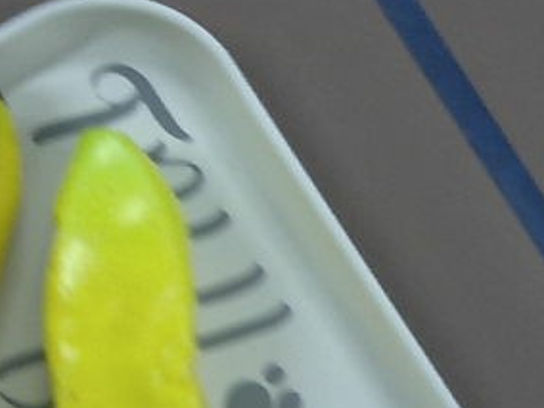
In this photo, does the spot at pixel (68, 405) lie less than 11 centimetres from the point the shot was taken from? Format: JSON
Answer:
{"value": false}
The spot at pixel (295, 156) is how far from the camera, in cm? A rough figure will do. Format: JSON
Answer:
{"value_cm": 22}
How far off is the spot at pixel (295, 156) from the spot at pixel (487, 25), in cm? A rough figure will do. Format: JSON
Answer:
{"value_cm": 6}
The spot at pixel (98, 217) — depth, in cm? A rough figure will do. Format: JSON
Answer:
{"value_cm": 18}
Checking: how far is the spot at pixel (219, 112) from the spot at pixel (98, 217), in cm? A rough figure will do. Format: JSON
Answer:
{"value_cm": 5}
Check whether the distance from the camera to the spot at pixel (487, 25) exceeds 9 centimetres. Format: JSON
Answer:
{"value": true}
